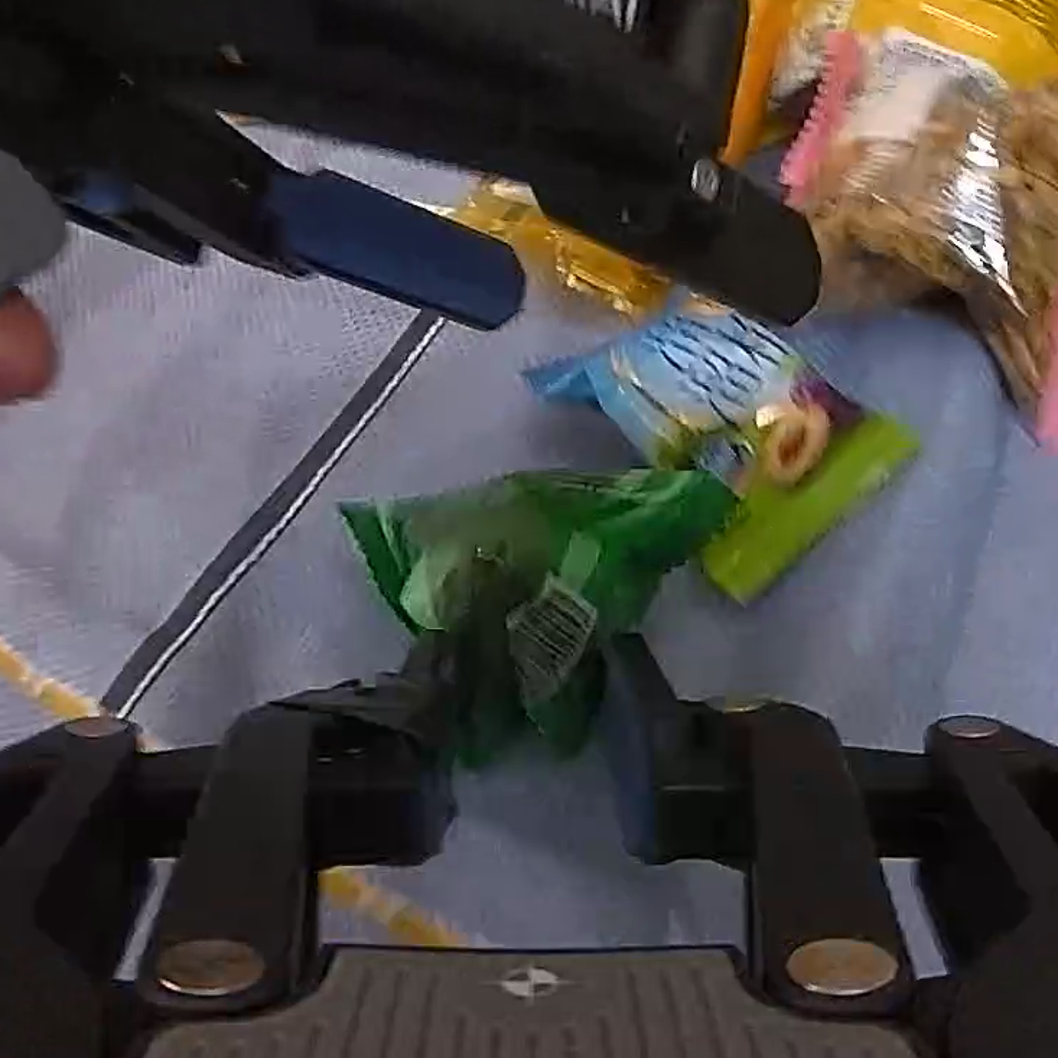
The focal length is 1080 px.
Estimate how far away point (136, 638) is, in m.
0.19
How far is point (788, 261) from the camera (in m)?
0.15
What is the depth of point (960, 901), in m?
0.07
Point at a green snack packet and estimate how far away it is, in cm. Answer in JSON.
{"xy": [715, 388], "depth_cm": 18.7}
